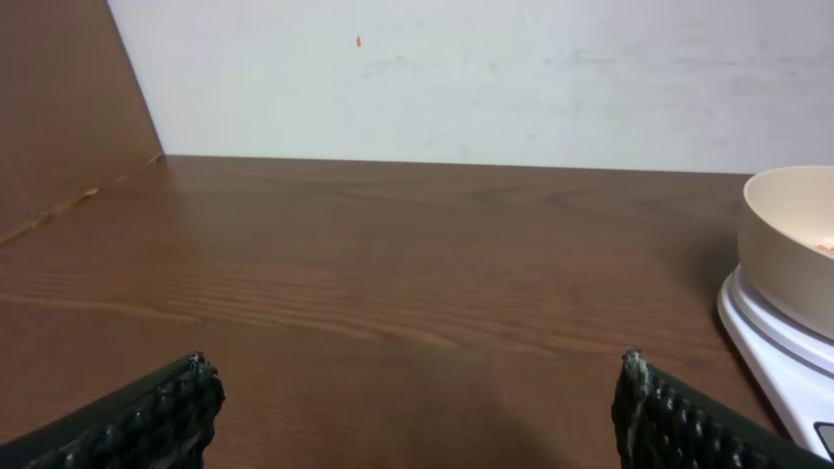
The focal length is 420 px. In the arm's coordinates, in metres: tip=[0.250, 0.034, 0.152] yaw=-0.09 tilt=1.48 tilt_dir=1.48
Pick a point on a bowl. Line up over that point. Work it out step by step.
Bowl: pixel (795, 203)
Going straight down, the gripper lands: below the picture
Offset right in the picture ≈ 0.298 m
Offset up in the picture ≈ 0.237 m
Picture right, in the arm's axes = (cos(yaw), sin(yaw)) = (cos(-0.09), sin(-0.09)) = (0.996, -0.090)
Picture up, in the arm's axes = (-sin(yaw), cos(yaw)) = (0.090, 0.996)
Move = offset right × picture right + offset up × picture up = 0.298 × (0.996, -0.090) + 0.237 × (0.090, 0.996) = (0.318, 0.209) m
Target = tip + move = (0.250, 0.034) + (0.318, 0.209) = (0.568, 0.243) m
Distance to move = √(0.318² + 0.209²) = 0.381 m
Lined up already (within 0.02 m)? 0.381 ≥ 0.02, so no
